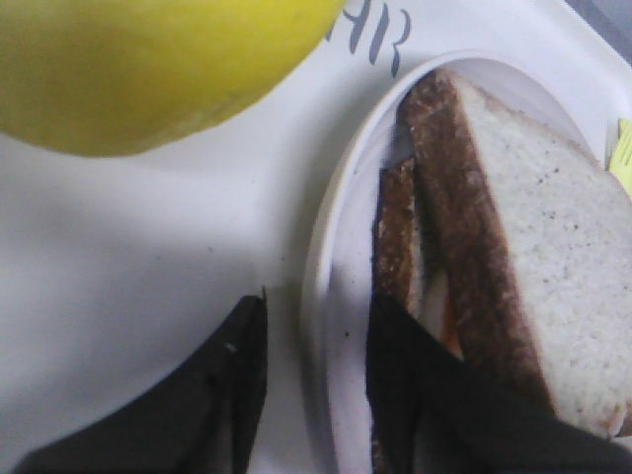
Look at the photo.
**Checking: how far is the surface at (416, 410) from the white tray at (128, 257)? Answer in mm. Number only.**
74

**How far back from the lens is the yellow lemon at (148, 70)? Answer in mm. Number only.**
75

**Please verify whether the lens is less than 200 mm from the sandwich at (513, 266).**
yes

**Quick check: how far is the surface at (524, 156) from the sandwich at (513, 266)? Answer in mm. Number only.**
49

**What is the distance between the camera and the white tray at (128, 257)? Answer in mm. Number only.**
115

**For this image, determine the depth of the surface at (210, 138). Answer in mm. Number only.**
133

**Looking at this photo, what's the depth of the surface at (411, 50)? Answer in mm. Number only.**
196

